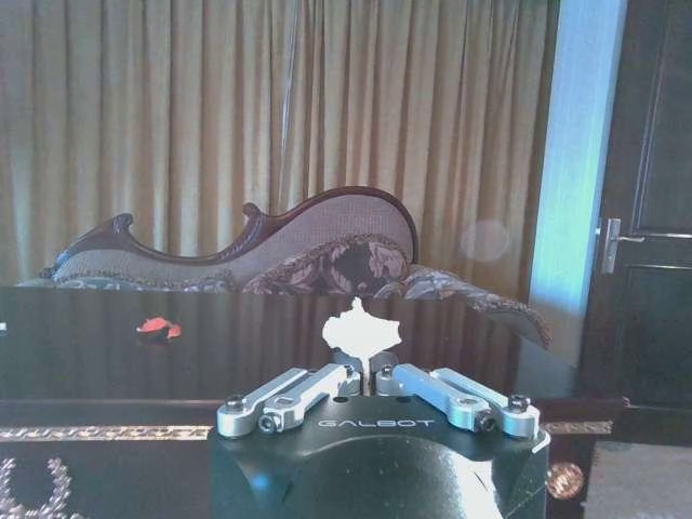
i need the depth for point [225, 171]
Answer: 2417 mm
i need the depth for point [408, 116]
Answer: 2547 mm
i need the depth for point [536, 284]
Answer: 2268 mm
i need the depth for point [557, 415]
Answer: 445 mm
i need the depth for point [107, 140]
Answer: 2306 mm
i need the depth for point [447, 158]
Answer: 2609 mm
